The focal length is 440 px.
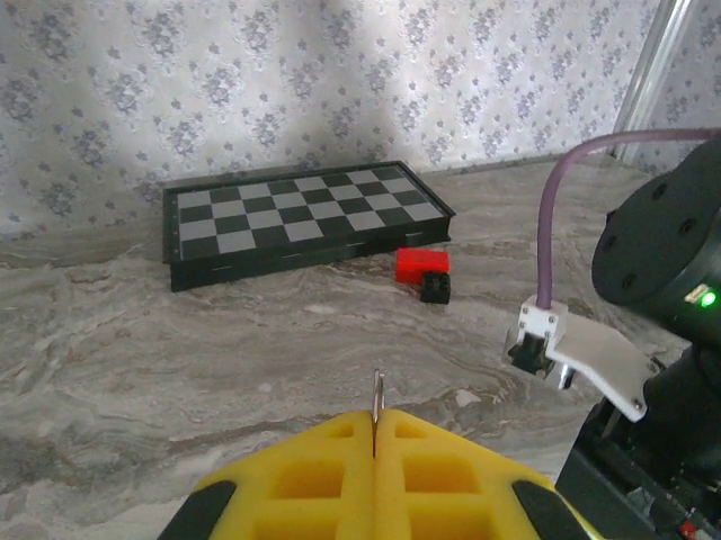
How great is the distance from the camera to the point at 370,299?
49.7 cm

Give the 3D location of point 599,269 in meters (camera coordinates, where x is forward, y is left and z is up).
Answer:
(0.188, -0.100, 0.001)

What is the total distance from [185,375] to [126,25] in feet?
1.37

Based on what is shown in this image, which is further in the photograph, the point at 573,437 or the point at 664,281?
the point at 573,437

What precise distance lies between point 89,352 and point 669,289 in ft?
1.52

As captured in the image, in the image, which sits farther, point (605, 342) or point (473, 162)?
point (473, 162)

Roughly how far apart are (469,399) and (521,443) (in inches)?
2.16

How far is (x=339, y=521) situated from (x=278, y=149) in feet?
2.16

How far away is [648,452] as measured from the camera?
204mm

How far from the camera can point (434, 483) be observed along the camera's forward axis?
7.3cm

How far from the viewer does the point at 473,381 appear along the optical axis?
1.338 feet

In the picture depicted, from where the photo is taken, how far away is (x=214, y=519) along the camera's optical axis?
0.06 metres

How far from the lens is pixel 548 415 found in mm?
381

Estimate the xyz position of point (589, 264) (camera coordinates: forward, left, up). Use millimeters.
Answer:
(564, -287, 8)

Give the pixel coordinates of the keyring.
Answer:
[377, 396]

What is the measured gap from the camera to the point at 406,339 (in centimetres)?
45.0

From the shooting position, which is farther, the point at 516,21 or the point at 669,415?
the point at 516,21

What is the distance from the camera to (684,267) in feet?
0.47
